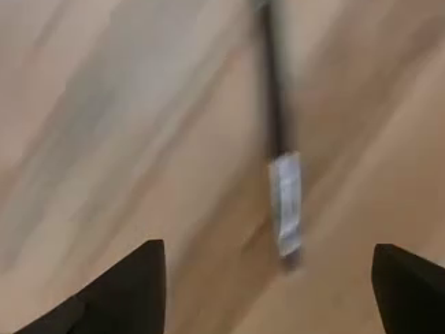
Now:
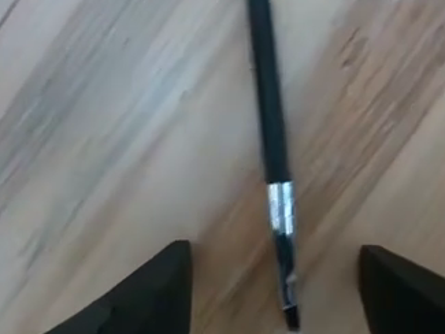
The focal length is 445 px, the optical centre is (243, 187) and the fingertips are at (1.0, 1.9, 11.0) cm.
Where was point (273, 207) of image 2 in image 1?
[272, 182]
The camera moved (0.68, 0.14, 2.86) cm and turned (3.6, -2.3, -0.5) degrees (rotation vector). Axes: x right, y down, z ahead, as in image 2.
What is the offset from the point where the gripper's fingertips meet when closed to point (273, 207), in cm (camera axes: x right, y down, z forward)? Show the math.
In image 1: (272, 182)
Lens distortion: small
With the camera's turn undone = (272, 182) rotated by (-3.6, 2.3, 0.5) degrees = (290, 210)
Shift in x = 290 - 273 = 17 px
Pixels from centre = 290 - 243 = 47 px
Depth = (focal length * move right - pixels from centre * move ahead) / shift = (445 * 0.68 - 47 * 2.86) / 17 = (302.6 - 134.42) / 17 = 168.18 / 17 = 9.9 cm
Right of the camera = (x - centre x) * depth / focal length = (273 - 243) * 9.9 / 445 = 0.7 cm
Down from the camera = (y - centre y) * depth / focal length = (207 - 187) * 9.9 / 445 = 0.4 cm
From the fingertips = (right, down, depth) - fingertips = (0.7, 0.4, 9.9) - (1.0, 1.9, 11.0) = (-0.3, -1.5, -1.1) cm
Would closing now pinch that exact spot? maybe
